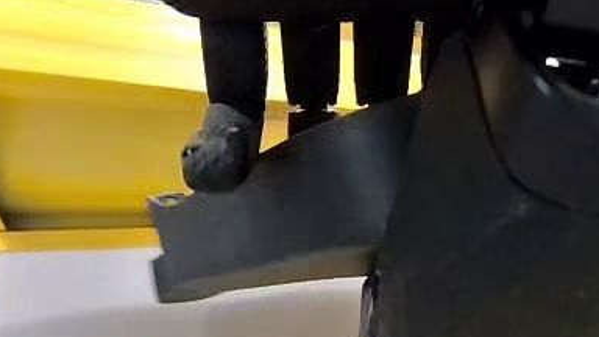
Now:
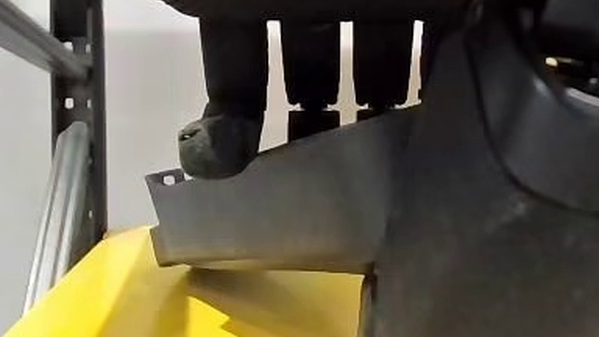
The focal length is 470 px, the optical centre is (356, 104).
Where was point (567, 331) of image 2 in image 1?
on the gripper
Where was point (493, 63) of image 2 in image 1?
on the gripper
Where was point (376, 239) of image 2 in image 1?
on the gripper
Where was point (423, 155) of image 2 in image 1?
on the gripper
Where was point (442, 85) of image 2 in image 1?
on the gripper
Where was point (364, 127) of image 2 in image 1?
on the gripper
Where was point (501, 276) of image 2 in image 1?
on the gripper
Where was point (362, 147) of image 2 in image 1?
on the gripper
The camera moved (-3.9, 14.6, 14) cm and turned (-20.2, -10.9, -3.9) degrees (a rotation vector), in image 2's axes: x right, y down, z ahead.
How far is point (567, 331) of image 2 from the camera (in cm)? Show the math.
Same point in image 1: it moves with the camera, so can't triangulate
Depth by eye ≈ 6.9 cm
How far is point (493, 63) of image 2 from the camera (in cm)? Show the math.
Same point in image 1: it moves with the camera, so can't triangulate
Depth by eye ≈ 6.2 cm
